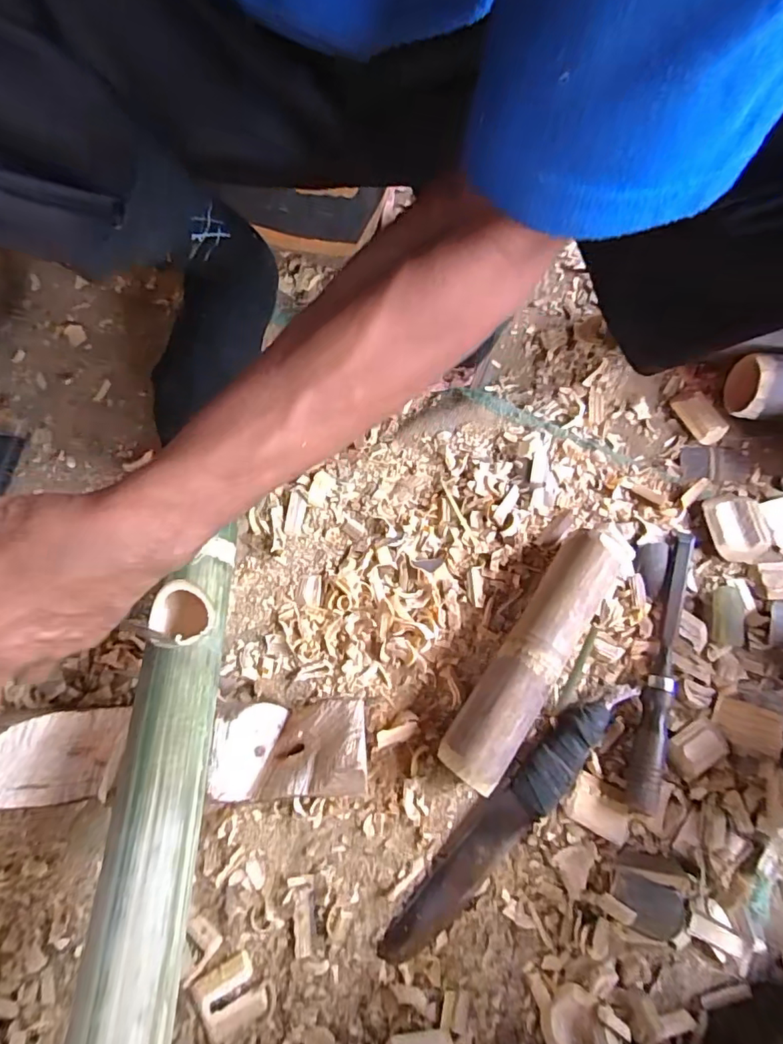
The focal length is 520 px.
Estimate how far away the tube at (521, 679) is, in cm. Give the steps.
Opposite edges: (609, 530), (458, 779)
Actual span ≈ 24.9 cm
Span in pixels = √((609 - 458)² + (779 - 530)²) = 291 px
Depth = focal length · actual span / span in pixels = 520 · 24.9 / 291 = 44.5 cm
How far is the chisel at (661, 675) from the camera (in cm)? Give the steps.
Opposite edges: (677, 533), (638, 813)
Actual span ≈ 25.0 cm
Span in pixels = √((677 - 638)² + (813 - 533)²) = 283 px
Depth = focal length · actual span / span in pixels = 520 · 25.0 / 283 = 45.9 cm
